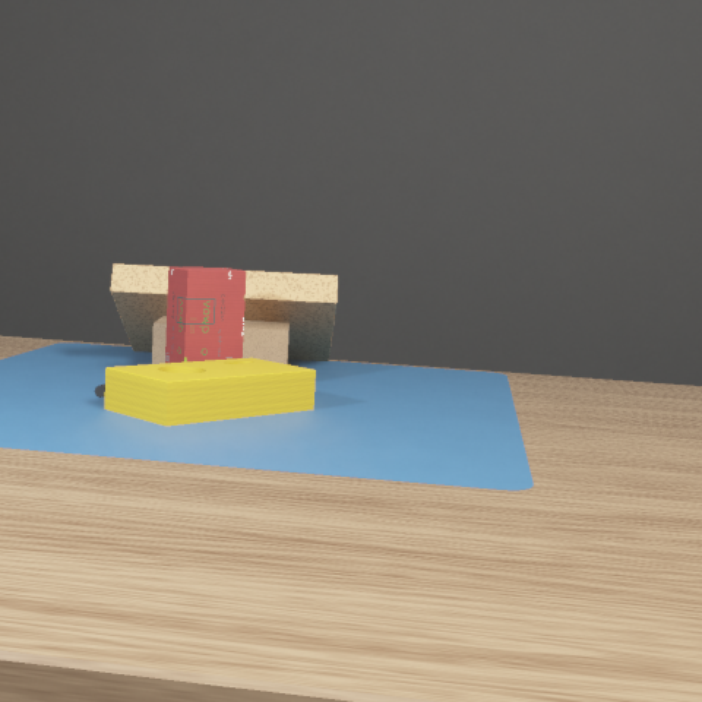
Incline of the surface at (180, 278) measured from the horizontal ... 90 degrees
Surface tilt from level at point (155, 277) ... 65 degrees
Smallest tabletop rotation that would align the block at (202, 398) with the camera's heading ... 43 degrees
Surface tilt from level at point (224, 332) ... 90 degrees
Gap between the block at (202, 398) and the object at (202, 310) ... 0.7 centimetres
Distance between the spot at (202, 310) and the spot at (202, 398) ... 10.8 centimetres
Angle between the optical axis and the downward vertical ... 83 degrees
